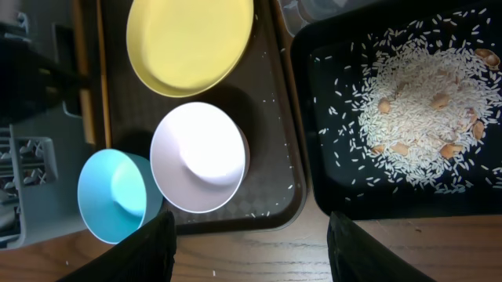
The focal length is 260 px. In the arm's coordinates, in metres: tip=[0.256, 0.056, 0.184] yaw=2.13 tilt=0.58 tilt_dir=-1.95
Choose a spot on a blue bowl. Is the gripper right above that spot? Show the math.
Blue bowl: pixel (119, 193)
Going straight down, the gripper lands at: (312, 179)
Error right in the image ≈ -0.274 m
Error up in the image ≈ -0.035 m
Image right, in the arm's axes = (cos(yaw), sin(yaw)) = (cos(2.13), sin(2.13)) = (-0.531, 0.848)
Image up, in the arm's axes = (-sin(yaw), cos(yaw)) = (-0.848, -0.531)
Move = error right × image right + error up × image up = -0.274 × (-0.531, 0.848) + (-0.035) × (-0.848, -0.531) = (0.175, -0.214) m
Goal = tip + move = (0.256, 0.056) + (0.175, -0.214) = (0.431, -0.158) m
Length of the move = √(0.175² + (-0.214)²) = 0.276 m
Lined up (within 0.02 m)? 0.276 ≥ 0.02, so no
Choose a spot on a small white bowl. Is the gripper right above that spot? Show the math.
Small white bowl: pixel (199, 150)
Going straight down, the gripper lands at: (312, 179)
Error right in the image ≈ -0.140 m
Error up in the image ≈ 0.030 m
Image right, in the arm's axes = (cos(yaw), sin(yaw)) = (cos(2.13), sin(2.13)) = (-0.531, 0.848)
Image up, in the arm's axes = (-sin(yaw), cos(yaw)) = (-0.848, -0.531)
Move = error right × image right + error up × image up = -0.140 × (-0.531, 0.848) + 0.030 × (-0.848, -0.531) = (0.049, -0.135) m
Goal = tip + move = (0.256, 0.056) + (0.049, -0.135) = (0.305, -0.079) m
Length of the move = √(0.049² + (-0.135)²) = 0.144 m
Lined up (within 0.02 m)? 0.144 ≥ 0.02, so no
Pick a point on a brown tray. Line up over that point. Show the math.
Brown tray: pixel (249, 95)
Going straight down, the gripper lands at: (312, 179)
Error right in the image ≈ -0.073 m
Error up in the image ≈ 0.094 m
Image right, in the arm's axes = (cos(yaw), sin(yaw)) = (cos(2.13), sin(2.13)) = (-0.531, 0.848)
Image up, in the arm's axes = (-sin(yaw), cos(yaw)) = (-0.848, -0.531)
Move = error right × image right + error up × image up = -0.073 × (-0.531, 0.848) + 0.094 × (-0.848, -0.531) = (-0.041, -0.112) m
Goal = tip + move = (0.256, 0.056) + (-0.041, -0.112) = (0.215, -0.056) m
Length of the move = √((-0.041)² + (-0.112)²) = 0.119 m
Already lined up (within 0.02 m)? 0.119 ≥ 0.02, so no
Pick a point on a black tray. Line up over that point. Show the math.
Black tray: pixel (323, 40)
Going straight down, the gripper lands at: (312, 179)
Error right in the image ≈ 0.011 m
Error up in the image ≈ 0.144 m
Image right, in the arm's axes = (cos(yaw), sin(yaw)) = (cos(2.13), sin(2.13)) = (-0.531, 0.848)
Image up, in the arm's axes = (-sin(yaw), cos(yaw)) = (-0.848, -0.531)
Move = error right × image right + error up × image up = 0.011 × (-0.531, 0.848) + 0.144 × (-0.848, -0.531) = (-0.128, -0.067) m
Goal = tip + move = (0.256, 0.056) + (-0.128, -0.067) = (0.128, -0.011) m
Length of the move = √((-0.128)² + (-0.067)²) = 0.144 m
Already lined up (within 0.02 m)? 0.144 ≥ 0.02, so no
